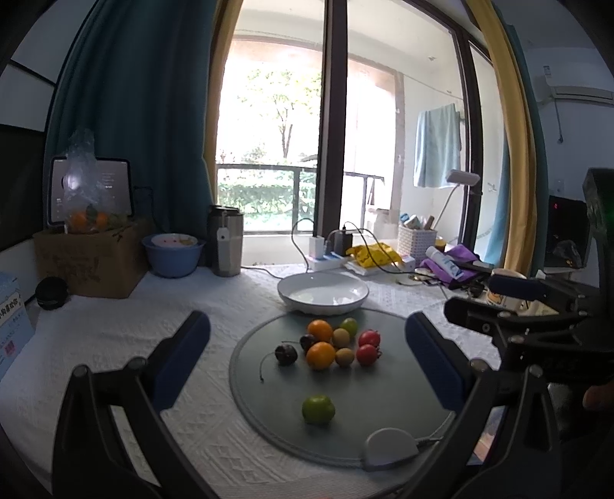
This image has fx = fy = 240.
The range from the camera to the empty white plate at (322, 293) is forty-seven centimetres.
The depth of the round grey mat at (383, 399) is twenty-one centimetres.
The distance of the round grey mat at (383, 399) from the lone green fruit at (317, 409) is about nine centimetres.
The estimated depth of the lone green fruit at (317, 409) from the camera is eighteen centimetres.
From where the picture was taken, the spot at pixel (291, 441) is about sixteen centimetres away.
